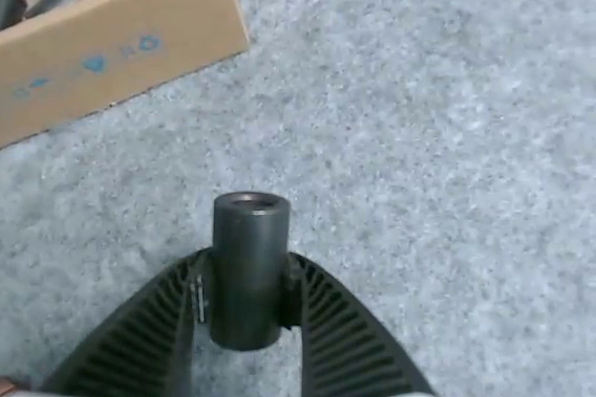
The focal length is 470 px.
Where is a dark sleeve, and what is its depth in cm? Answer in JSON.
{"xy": [248, 258], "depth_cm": 11.5}
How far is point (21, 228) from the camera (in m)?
0.19
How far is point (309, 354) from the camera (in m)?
0.09
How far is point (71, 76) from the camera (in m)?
0.18
